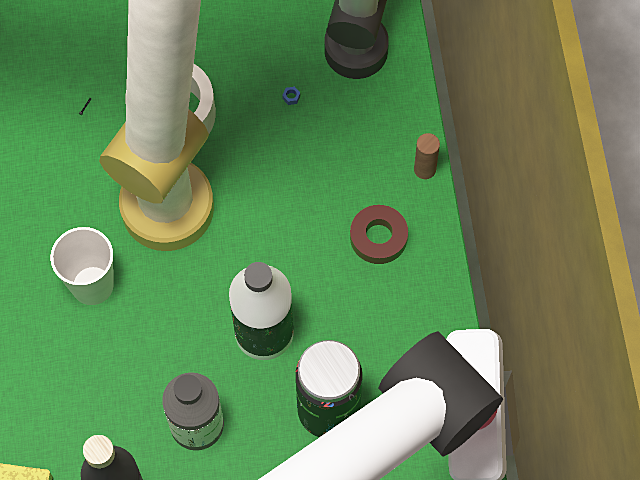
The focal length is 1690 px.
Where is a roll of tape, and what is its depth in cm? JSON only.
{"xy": [375, 249], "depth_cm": 200.0}
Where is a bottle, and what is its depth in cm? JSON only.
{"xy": [262, 311], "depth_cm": 183.8}
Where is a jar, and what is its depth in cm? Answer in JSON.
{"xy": [327, 386], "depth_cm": 179.8}
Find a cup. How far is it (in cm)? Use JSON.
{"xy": [84, 264], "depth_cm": 199.9}
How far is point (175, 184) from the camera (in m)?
1.91
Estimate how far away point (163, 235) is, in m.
1.99
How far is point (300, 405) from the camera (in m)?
1.87
